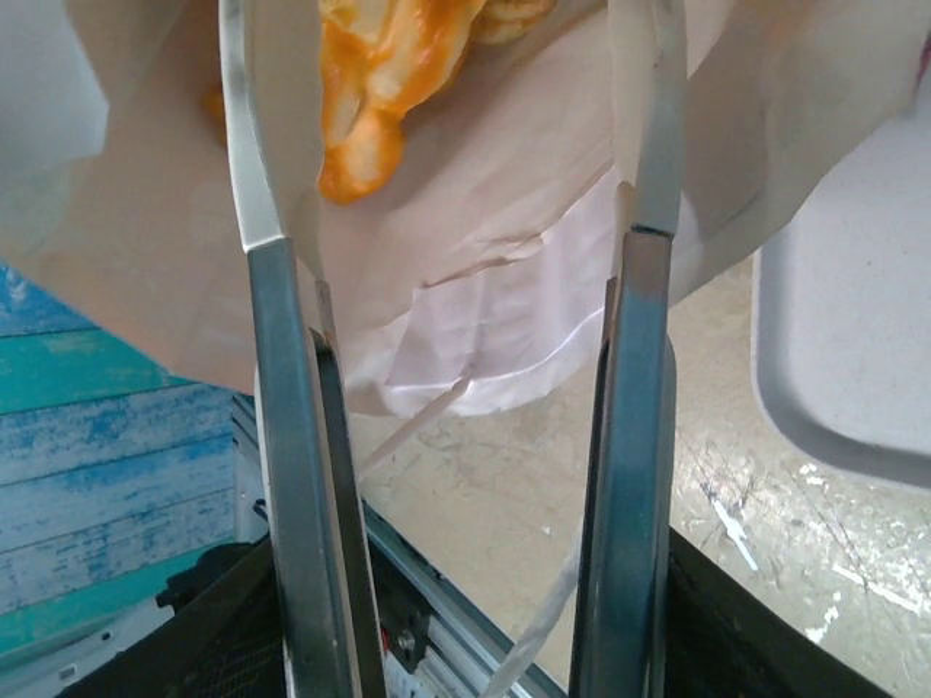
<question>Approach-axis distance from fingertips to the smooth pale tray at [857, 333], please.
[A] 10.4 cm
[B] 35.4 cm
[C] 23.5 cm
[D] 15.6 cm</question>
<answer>A</answer>
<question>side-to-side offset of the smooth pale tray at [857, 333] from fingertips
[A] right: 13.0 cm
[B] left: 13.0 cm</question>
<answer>A</answer>
